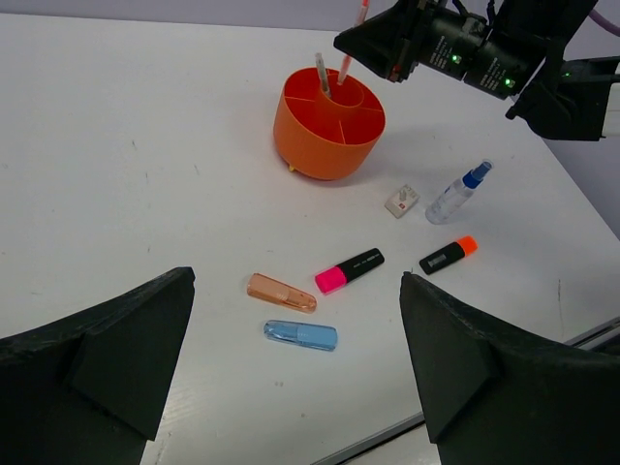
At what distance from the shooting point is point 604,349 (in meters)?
0.561

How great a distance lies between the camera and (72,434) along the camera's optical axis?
7.5cm

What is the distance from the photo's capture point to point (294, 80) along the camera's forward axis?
524 millimetres

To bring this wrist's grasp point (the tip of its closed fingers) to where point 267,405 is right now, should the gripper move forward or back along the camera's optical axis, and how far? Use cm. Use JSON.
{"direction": "forward", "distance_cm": 24.6}

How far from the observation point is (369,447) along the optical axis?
1.327 feet

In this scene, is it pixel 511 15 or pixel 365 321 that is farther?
pixel 365 321

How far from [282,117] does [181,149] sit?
14.6cm

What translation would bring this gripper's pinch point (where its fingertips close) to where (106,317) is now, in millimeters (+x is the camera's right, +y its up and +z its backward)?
(-44, -3, 58)

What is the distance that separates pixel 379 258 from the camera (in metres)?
0.514

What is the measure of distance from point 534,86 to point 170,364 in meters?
0.383

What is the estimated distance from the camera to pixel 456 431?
3.64 inches

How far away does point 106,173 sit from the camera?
0.469m

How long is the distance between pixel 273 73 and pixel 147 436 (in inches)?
25.29

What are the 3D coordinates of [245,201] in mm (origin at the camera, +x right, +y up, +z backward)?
(-86, 45, -509)

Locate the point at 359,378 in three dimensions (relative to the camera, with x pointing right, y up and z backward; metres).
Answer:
(0.058, -0.164, -0.438)

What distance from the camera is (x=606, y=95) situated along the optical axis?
327 mm

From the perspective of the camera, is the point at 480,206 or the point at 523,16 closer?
the point at 523,16

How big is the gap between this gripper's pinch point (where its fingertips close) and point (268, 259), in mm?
332

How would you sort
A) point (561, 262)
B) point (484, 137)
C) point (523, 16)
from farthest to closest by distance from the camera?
point (484, 137) → point (561, 262) → point (523, 16)

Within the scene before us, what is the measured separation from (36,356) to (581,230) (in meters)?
0.836

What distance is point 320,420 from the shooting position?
40.3 centimetres

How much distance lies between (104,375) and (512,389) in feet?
0.278

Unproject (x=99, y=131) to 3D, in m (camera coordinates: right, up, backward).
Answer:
(-0.277, 0.138, -0.496)

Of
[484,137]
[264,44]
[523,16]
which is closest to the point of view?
[523,16]

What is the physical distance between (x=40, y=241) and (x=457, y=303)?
44.8cm

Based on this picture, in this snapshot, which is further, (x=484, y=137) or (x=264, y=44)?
(x=484, y=137)

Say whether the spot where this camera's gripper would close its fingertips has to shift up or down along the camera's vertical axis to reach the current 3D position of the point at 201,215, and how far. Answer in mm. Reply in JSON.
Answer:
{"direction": "up", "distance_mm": 42}
